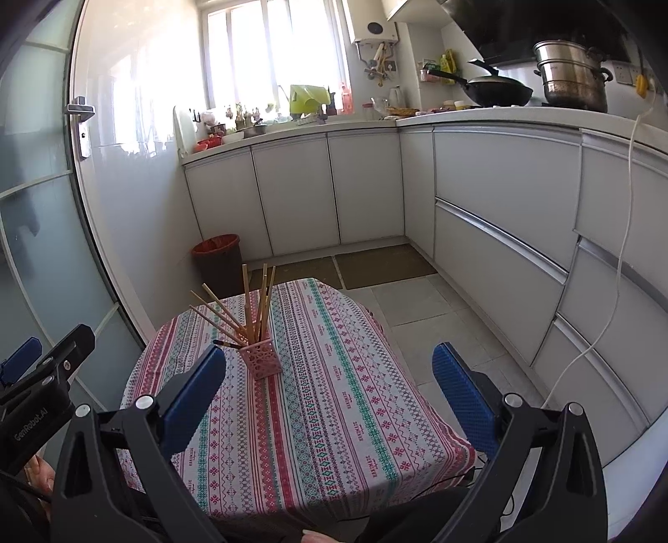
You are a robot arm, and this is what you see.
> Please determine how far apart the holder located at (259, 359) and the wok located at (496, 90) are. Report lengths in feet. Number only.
3.8
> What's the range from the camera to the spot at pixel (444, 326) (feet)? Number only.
3.0
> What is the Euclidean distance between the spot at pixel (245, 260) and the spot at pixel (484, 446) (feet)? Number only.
5.0
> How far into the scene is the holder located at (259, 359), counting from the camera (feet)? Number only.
1.6
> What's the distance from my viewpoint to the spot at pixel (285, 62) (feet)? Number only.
4.7
